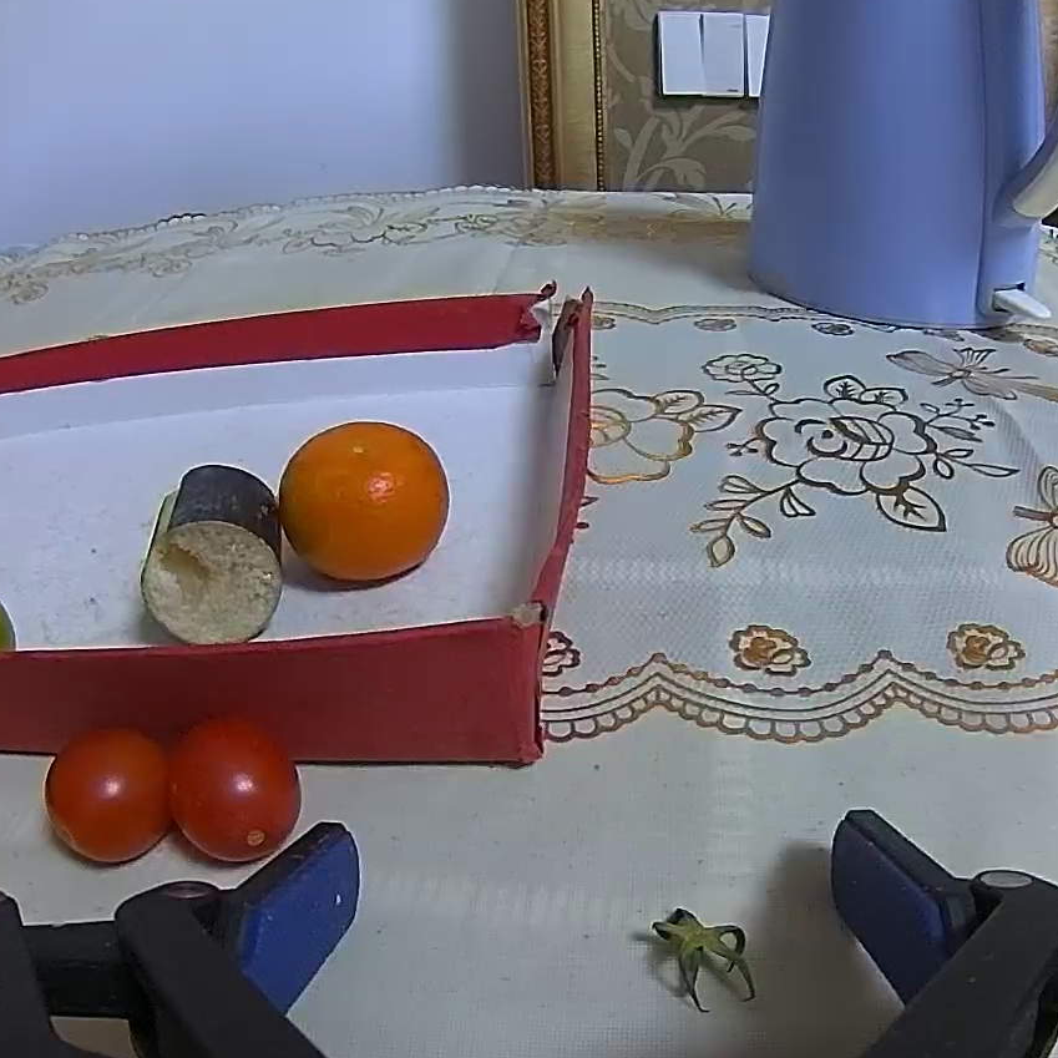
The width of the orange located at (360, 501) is 1.7 in.
